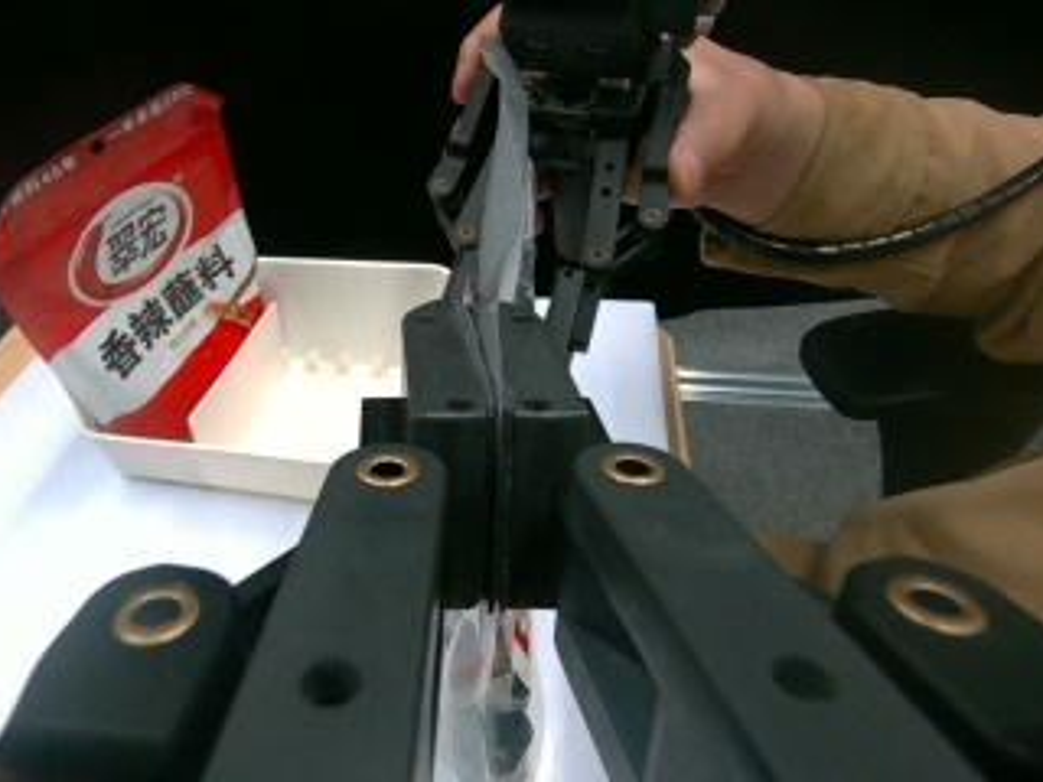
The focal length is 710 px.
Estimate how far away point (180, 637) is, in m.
0.057
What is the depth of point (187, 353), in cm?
45.4
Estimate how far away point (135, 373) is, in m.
0.423
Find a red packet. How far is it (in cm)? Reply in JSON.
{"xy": [118, 268], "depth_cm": 40.0}
